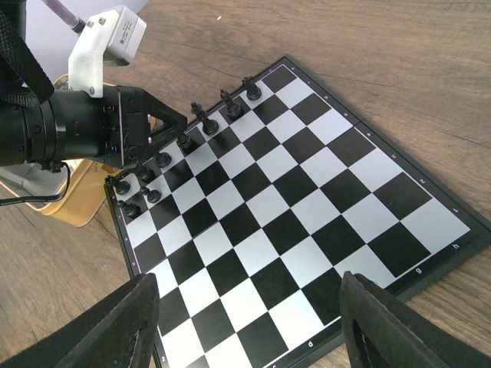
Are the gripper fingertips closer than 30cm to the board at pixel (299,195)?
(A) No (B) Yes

B

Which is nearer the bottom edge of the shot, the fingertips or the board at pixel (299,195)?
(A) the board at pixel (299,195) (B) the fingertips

B

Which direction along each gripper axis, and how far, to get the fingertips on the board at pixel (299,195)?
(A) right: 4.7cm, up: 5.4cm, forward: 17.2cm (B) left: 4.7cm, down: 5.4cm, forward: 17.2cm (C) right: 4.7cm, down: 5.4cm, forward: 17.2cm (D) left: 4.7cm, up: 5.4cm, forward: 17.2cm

C

